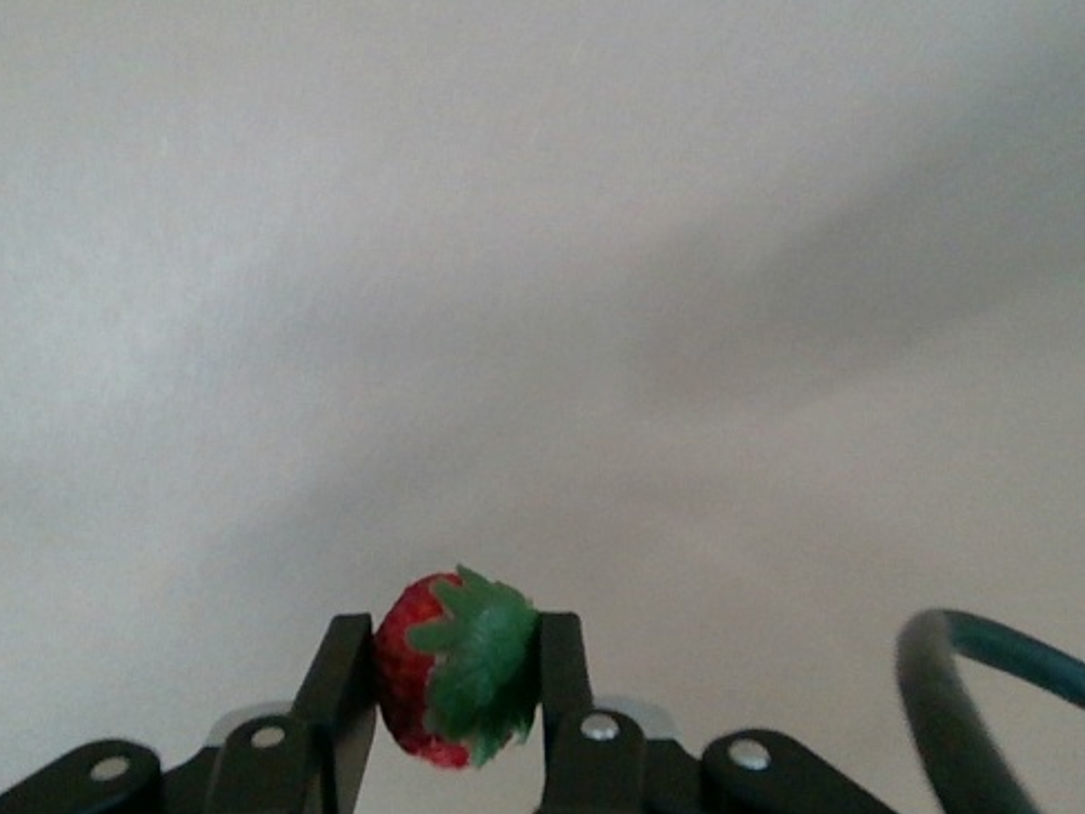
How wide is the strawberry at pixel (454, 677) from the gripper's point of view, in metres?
0.025
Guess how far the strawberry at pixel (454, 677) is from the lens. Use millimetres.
137
